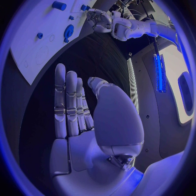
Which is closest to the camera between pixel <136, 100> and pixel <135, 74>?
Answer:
Pixel <136, 100>.
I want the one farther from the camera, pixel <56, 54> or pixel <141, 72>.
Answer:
Pixel <141, 72>.
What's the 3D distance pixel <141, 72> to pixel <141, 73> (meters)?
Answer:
0.02 m.
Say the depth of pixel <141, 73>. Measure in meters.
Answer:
1.65 m.
